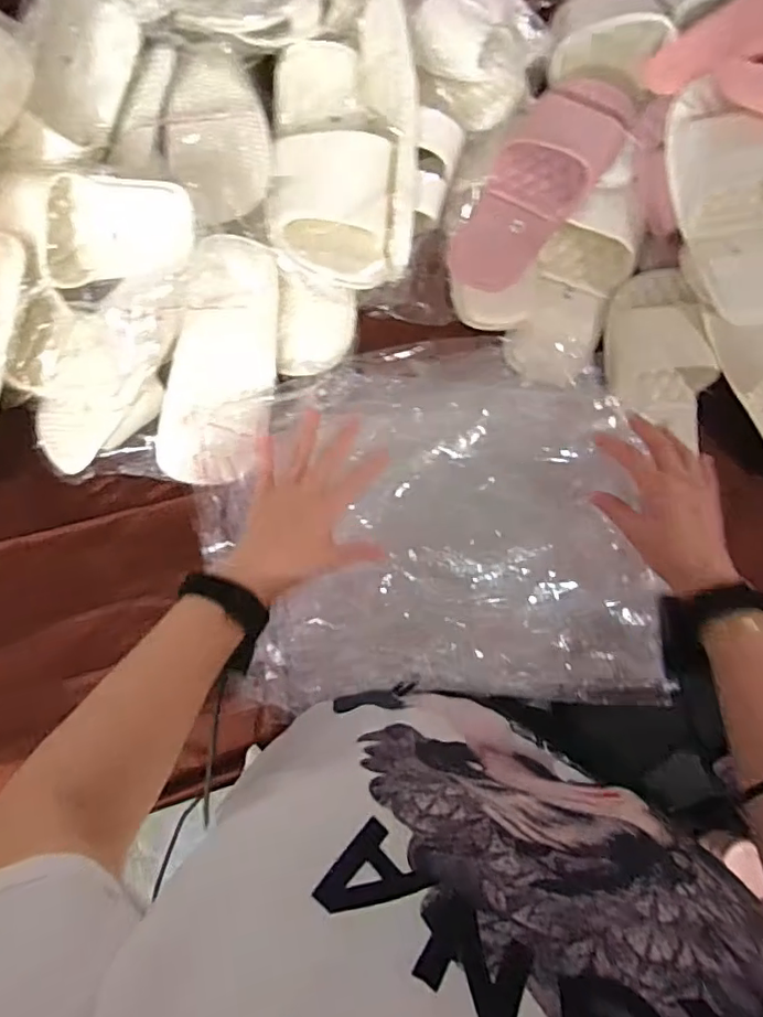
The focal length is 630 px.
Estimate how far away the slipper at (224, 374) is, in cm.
59.2
